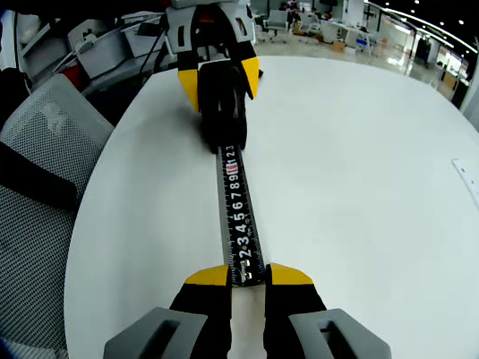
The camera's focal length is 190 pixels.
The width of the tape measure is 26 millimetres.
